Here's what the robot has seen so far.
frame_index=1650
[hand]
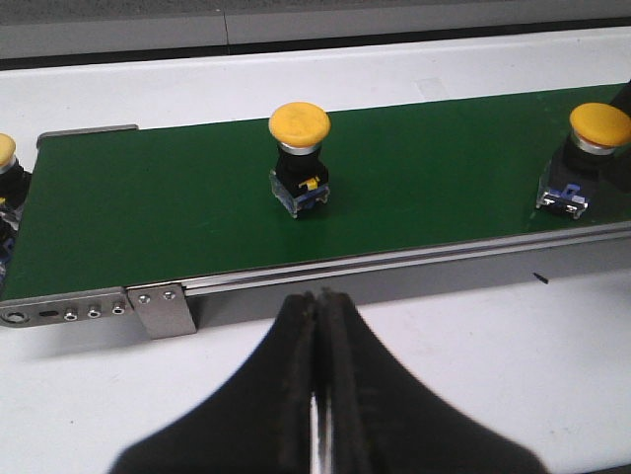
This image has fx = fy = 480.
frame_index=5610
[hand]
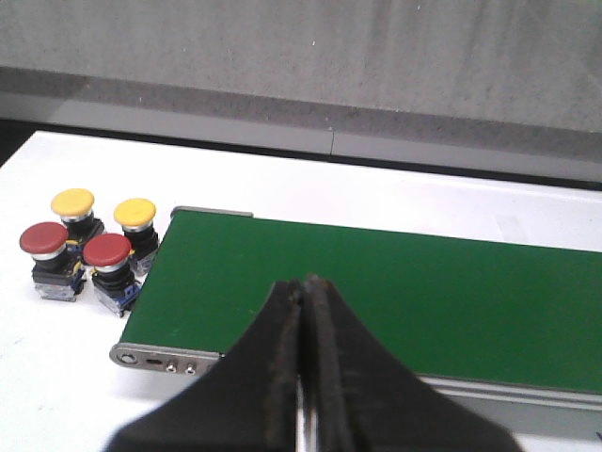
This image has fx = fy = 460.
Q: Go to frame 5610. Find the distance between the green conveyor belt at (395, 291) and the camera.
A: around 393 millimeters
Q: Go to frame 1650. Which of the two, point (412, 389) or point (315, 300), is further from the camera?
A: point (315, 300)
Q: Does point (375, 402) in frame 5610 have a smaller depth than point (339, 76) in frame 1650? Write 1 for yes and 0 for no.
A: 1
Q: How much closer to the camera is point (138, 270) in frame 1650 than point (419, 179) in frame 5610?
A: 310 millimeters
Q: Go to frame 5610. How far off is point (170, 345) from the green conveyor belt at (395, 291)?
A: around 186 millimeters
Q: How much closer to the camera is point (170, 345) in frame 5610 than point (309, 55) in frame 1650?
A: 247 millimeters
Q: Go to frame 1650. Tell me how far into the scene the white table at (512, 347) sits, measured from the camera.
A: around 362 millimeters
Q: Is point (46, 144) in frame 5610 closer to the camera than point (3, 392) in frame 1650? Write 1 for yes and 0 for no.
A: 0
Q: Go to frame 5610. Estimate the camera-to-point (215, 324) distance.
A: around 355 millimeters
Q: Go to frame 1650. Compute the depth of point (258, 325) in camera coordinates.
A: around 368 millimeters
